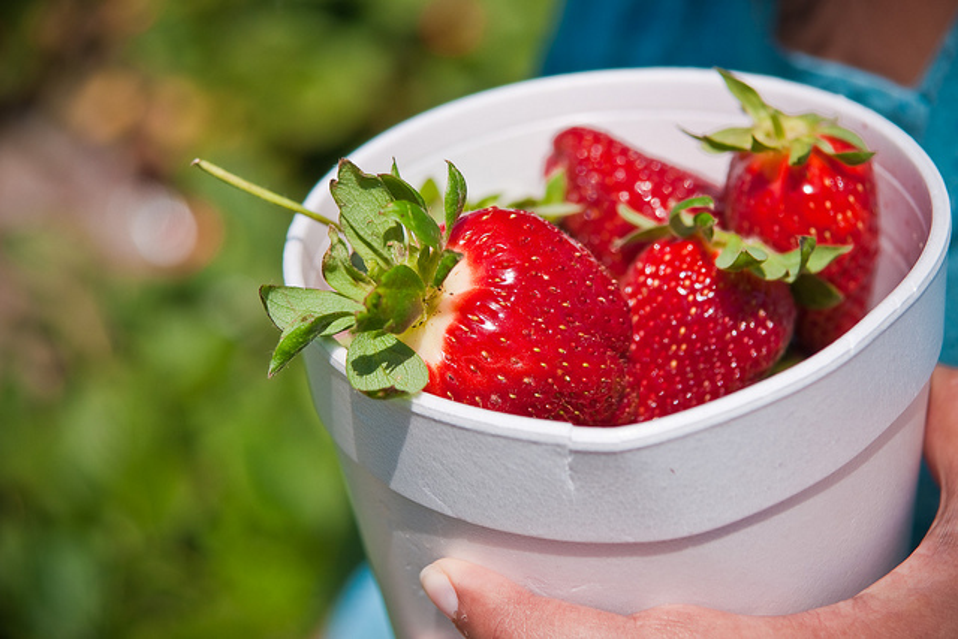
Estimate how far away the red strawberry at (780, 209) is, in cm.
26.9
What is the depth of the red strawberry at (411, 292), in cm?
24.3
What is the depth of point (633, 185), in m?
0.292
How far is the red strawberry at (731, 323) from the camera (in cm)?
26.2
